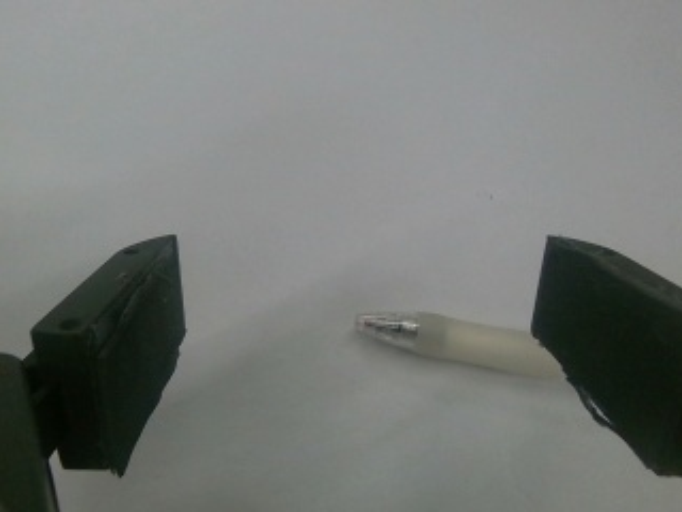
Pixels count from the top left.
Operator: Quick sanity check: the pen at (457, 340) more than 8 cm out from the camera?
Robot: Yes
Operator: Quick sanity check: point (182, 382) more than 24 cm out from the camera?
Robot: No
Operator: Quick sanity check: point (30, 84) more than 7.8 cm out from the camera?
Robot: Yes
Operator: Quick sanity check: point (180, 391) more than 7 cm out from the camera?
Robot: Yes
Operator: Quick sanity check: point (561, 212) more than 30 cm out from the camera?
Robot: No
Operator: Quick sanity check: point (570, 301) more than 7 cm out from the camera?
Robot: Yes
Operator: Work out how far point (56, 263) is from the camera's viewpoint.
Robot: Depth: 12.7 cm.
